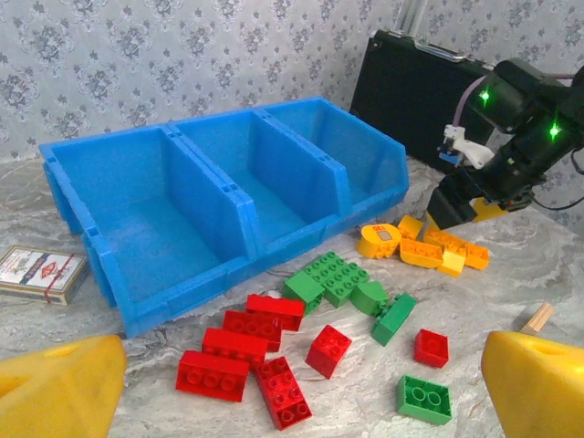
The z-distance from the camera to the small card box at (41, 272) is 39.1 cm.
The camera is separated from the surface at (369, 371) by 38.9 cm.
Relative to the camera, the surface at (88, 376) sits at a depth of 7.9 cm.
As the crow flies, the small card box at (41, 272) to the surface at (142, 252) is 10.9 cm.
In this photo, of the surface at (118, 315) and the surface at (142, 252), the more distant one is the surface at (142, 252).
